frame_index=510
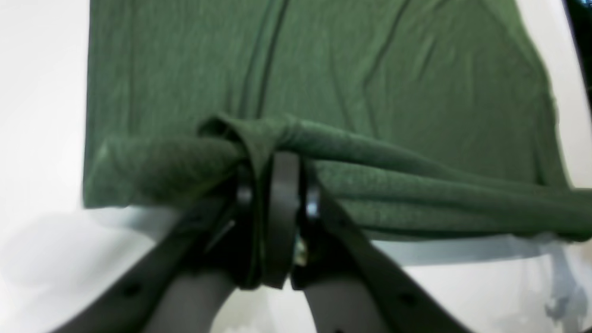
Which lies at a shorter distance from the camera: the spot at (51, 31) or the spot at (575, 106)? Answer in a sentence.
Comparing the spot at (51, 31) with the spot at (575, 106), the nearer to the camera is the spot at (51, 31).
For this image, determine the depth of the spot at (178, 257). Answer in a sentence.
Seen from the camera, the spot at (178, 257) lies at a depth of 7.0 cm.
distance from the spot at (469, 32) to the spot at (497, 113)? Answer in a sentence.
distance from the spot at (469, 32) to the spot at (497, 113) is roughly 11.5 cm
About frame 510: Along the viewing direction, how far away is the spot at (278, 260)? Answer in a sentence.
The camera sees the spot at (278, 260) at a depth of 9.7 cm.
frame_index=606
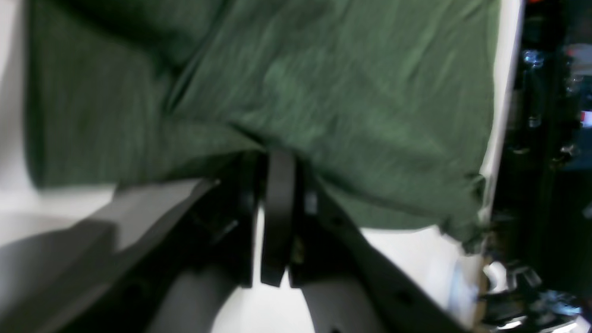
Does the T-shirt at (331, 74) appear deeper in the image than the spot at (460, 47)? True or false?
false
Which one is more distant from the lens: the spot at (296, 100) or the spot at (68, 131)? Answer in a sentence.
Between the spot at (296, 100) and the spot at (68, 131), the more distant from the lens is the spot at (296, 100).
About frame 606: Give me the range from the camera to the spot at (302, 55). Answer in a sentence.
From the lens, the spot at (302, 55) is about 15.6 cm away.
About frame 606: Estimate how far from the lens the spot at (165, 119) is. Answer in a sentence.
The depth of the spot at (165, 119) is 10.4 cm.
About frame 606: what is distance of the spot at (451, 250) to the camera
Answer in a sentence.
The spot at (451, 250) has a depth from the camera of 48.8 cm.
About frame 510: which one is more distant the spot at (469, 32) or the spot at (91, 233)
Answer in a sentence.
Of the two, the spot at (469, 32) and the spot at (91, 233), the farther is the spot at (469, 32).
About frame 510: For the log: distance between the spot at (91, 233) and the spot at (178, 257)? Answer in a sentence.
The actual distance between the spot at (91, 233) and the spot at (178, 257) is close to 14.0 cm.
